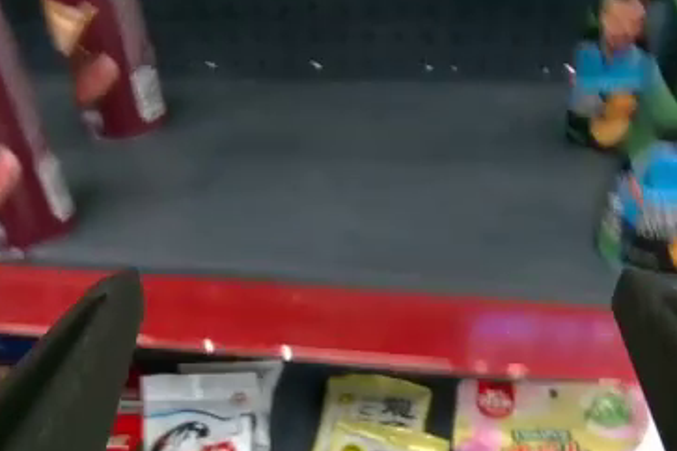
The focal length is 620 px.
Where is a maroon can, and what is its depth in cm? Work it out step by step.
Location: (109, 10)
Edge pixels: (67, 61), (148, 39)
Span in the image = sqrt((148 - 67)**2 + (61 - 39)**2) = 84 px
Physical span ~ 6.3 cm
Depth = focal length * physical span / span in the image = 620 * 6.3 / 84 = 46.5 cm
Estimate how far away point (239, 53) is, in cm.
56.9
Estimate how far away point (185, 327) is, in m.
0.349
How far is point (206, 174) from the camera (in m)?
0.435
